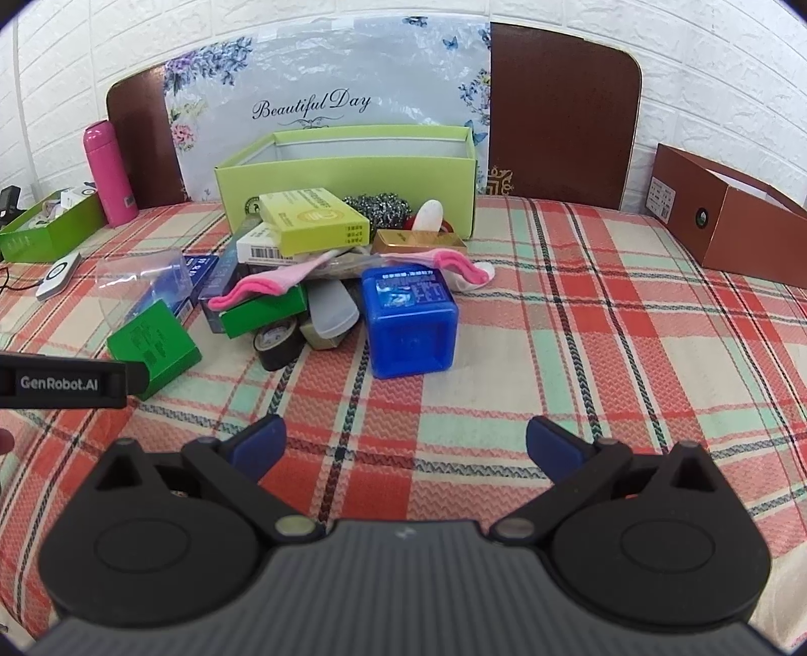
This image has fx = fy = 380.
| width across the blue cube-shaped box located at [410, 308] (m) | 0.05 |
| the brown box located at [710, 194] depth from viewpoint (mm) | 304 |
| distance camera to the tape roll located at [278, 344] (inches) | 10 |
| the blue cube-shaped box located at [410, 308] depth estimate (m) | 0.21 |
